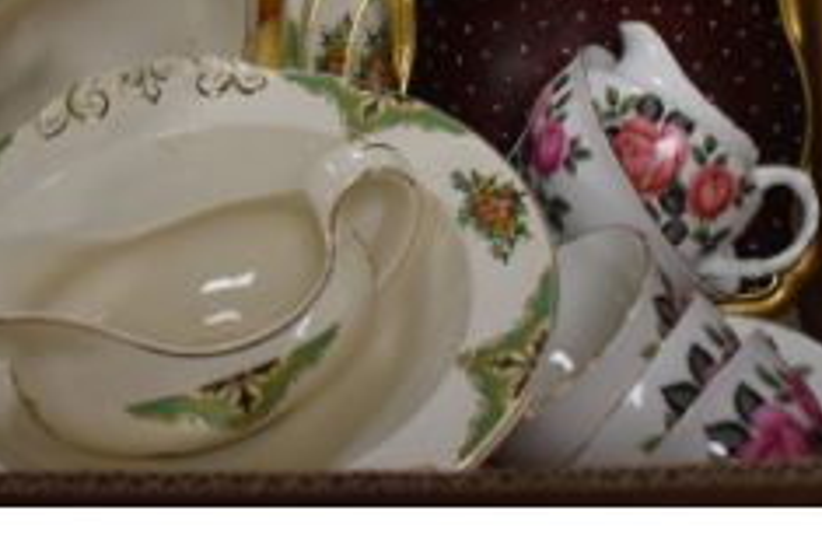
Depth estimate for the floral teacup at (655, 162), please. 903mm
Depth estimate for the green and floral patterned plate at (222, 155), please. 866mm
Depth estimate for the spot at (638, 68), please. 917mm
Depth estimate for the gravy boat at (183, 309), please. 854mm
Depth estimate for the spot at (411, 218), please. 837mm
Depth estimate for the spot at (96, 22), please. 933mm
